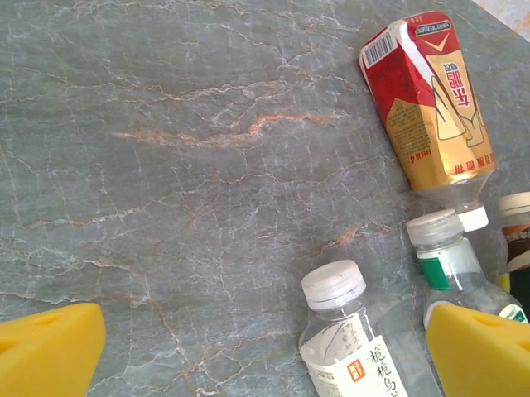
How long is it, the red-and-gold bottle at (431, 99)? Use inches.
6.6in

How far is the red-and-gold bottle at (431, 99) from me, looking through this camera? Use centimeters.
25.1cm

